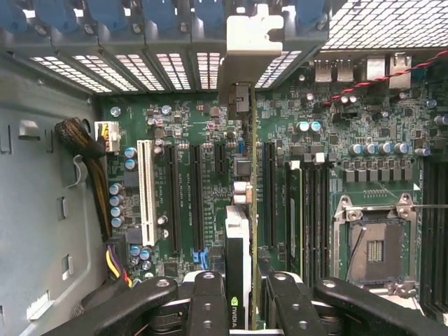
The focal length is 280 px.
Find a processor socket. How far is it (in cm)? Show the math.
Pixel: (374, 242)
Opposite edges: (332, 239), (416, 239)
Apparent size = 416 − 332 = 84 px
Actual size ≈ 7.8 cm
Depth = focal length × actual size / apparent size = 280 × 7.8 / 84 = 26.0 cm
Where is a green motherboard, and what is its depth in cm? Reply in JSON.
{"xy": [181, 125], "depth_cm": 23.1}
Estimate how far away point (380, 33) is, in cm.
17.1
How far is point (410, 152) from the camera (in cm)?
24.1
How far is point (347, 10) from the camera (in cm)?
14.0
